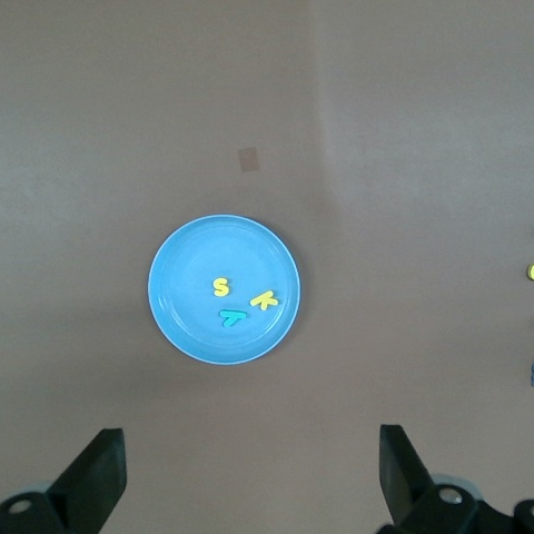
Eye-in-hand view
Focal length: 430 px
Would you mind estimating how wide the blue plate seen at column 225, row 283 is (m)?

About 0.197 m

